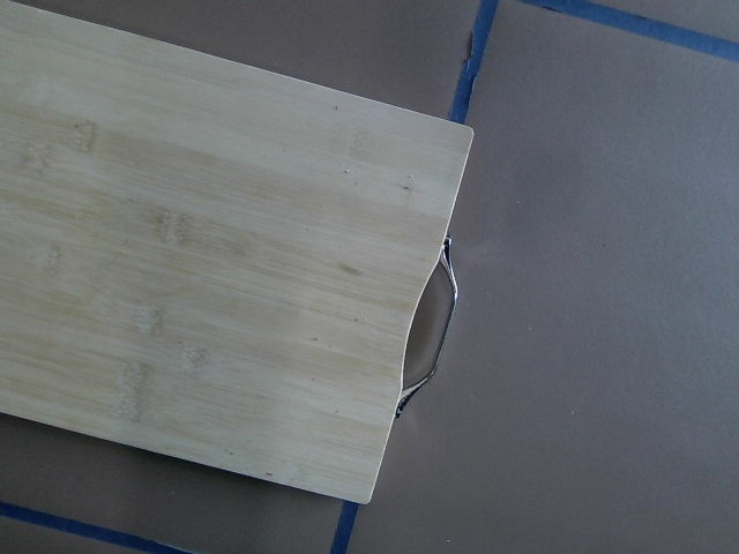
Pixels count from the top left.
What depth would a depth sensor at the camera report for the spot at (301, 446)?
[A] 68.2 centimeters
[B] 34.0 centimeters
[C] 17.0 centimeters
=> B
What depth would a depth sensor at the camera report for the spot at (472, 29)?
[A] 150.2 centimeters
[B] 69.6 centimeters
[C] 32.3 centimeters
[D] 15.0 centimeters
=> C
What depth would a depth sensor at the camera report for the spot at (706, 284)?
[A] 114.7 centimeters
[B] 62.5 centimeters
[C] 18.6 centimeters
[D] 34.1 centimeters
=> D
What depth would a depth sensor at the camera report for the spot at (707, 170)?
[A] 9.4 centimeters
[B] 17.7 centimeters
[C] 62.7 centimeters
[D] 33.3 centimeters
=> D
What depth would a depth sensor at the camera report for the spot at (723, 151)?
[A] 8.6 centimeters
[B] 33.2 centimeters
[C] 16.9 centimeters
=> B
What depth would a depth sensor at the camera report for the spot at (196, 347)?
[A] 6.3 centimeters
[B] 19.1 centimeters
[C] 11.0 centimeters
[D] 33.2 centimeters
=> D
